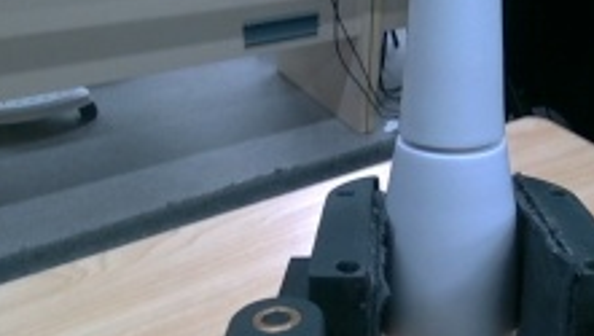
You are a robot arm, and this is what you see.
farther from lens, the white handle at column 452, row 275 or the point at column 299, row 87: the point at column 299, row 87
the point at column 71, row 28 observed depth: 4.3 feet
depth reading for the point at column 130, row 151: 5.7 feet
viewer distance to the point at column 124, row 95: 6.7 feet
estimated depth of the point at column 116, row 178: 5.4 feet
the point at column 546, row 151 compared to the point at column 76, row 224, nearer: the point at column 546, row 151
